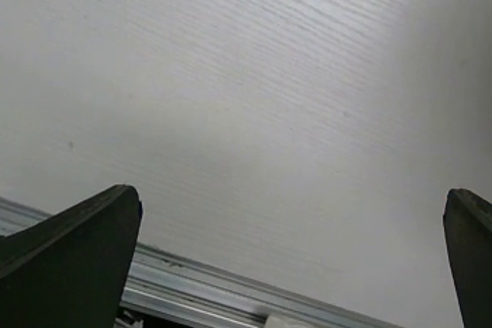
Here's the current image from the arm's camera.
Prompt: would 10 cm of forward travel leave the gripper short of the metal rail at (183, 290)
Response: no

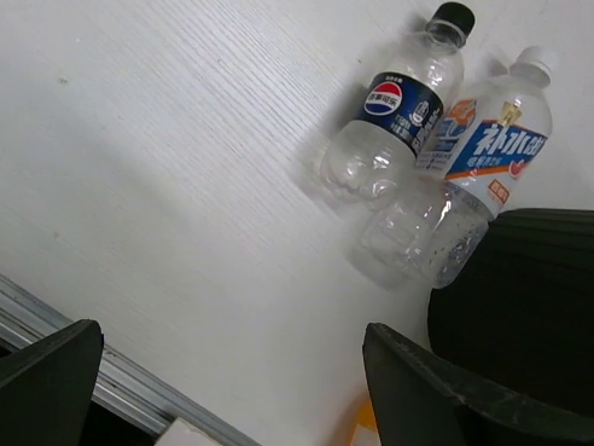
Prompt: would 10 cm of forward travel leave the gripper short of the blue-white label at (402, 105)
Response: yes

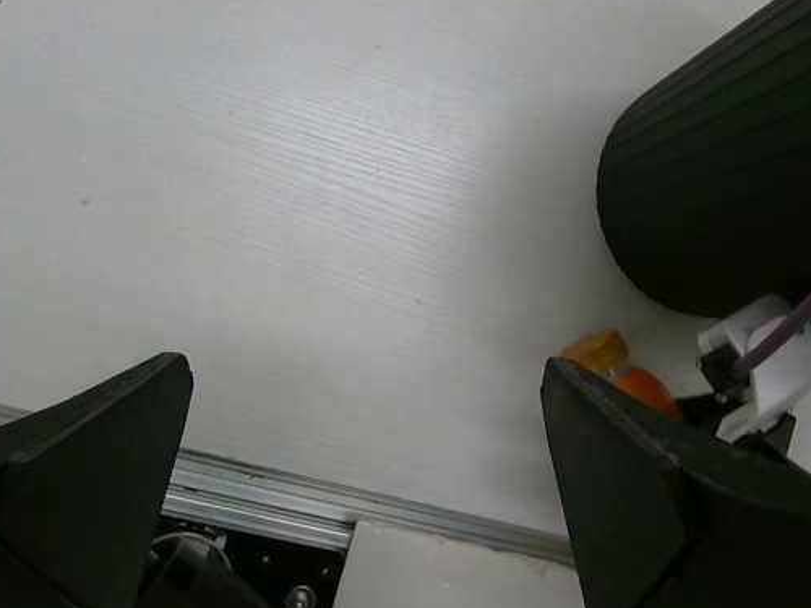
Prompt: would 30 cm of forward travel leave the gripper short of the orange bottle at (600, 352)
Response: no

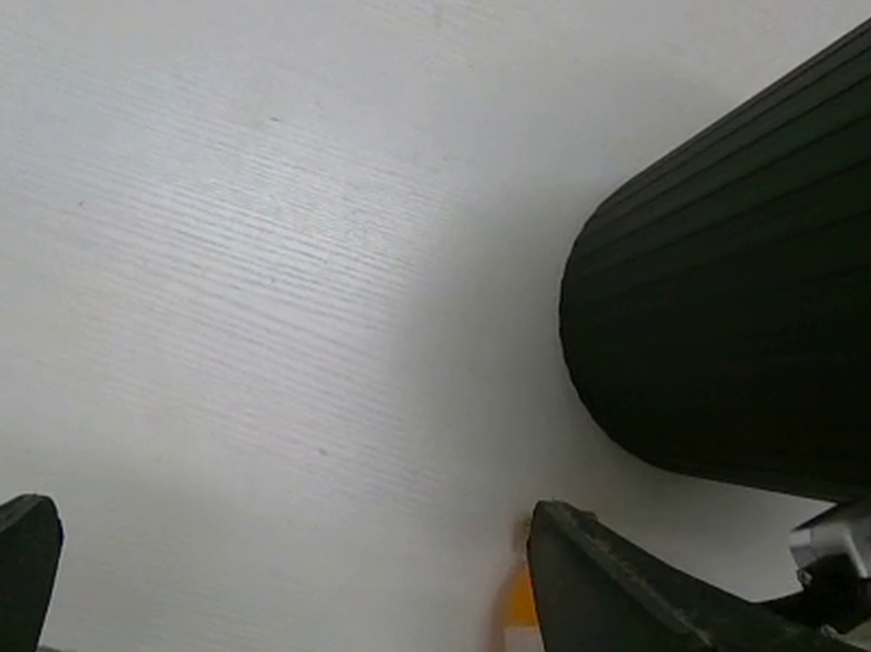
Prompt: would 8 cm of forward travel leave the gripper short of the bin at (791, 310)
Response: yes

